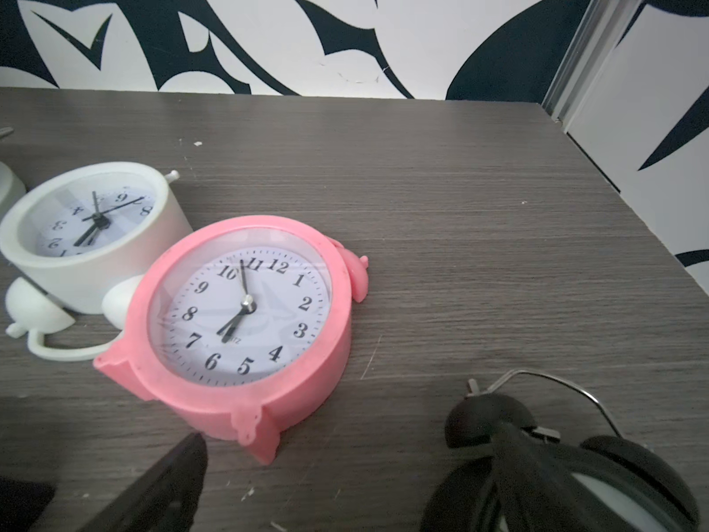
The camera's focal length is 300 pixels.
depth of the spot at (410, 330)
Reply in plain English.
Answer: From the viewpoint of this photo, the spot at (410, 330) is 185 mm away.
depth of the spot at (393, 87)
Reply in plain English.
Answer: From the viewpoint of this photo, the spot at (393, 87) is 396 mm away.
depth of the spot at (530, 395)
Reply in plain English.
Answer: From the viewpoint of this photo, the spot at (530, 395) is 163 mm away.
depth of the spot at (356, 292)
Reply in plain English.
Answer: From the viewpoint of this photo, the spot at (356, 292) is 181 mm away.
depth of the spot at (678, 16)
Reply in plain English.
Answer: From the viewpoint of this photo, the spot at (678, 16) is 298 mm away.
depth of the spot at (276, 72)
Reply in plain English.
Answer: From the viewpoint of this photo, the spot at (276, 72) is 381 mm away.
